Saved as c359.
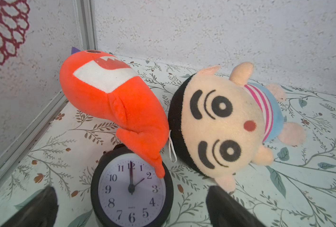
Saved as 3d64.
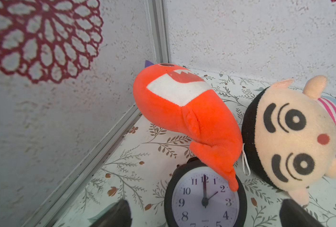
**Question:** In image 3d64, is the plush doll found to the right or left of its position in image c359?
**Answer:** Right

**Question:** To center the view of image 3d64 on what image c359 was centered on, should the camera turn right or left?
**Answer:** Right

